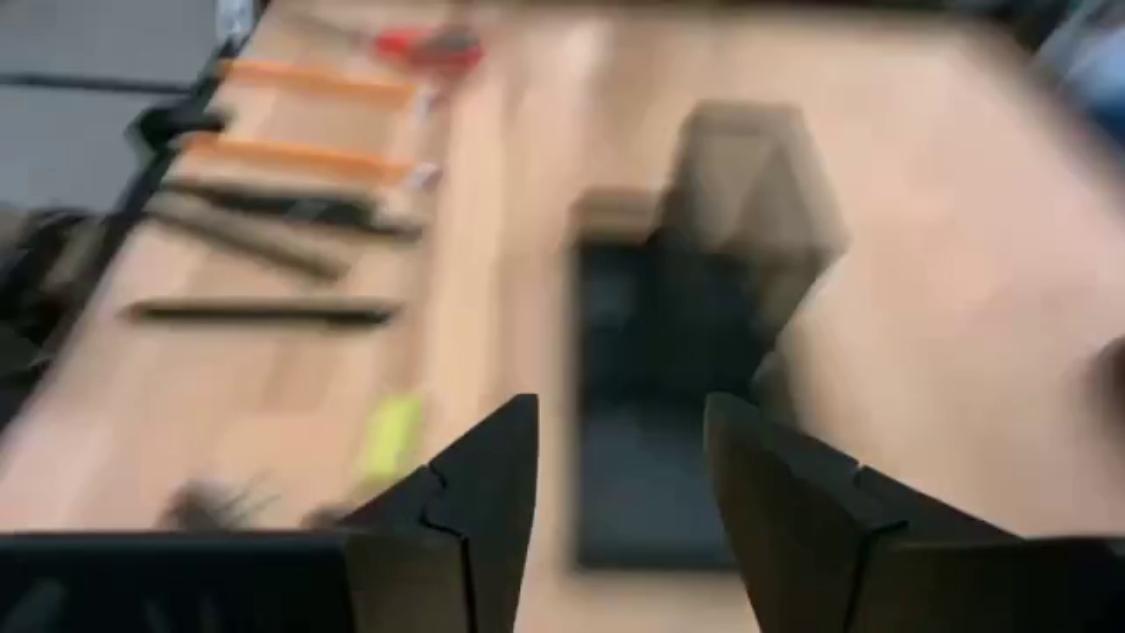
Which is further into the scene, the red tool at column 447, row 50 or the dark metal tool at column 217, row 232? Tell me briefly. That would be the red tool.
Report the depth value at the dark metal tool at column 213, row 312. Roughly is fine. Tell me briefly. 12 inches, roughly.
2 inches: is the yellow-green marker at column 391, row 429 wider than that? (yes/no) No.
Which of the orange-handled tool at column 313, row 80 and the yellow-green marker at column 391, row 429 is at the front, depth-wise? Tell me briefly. The yellow-green marker is closest.
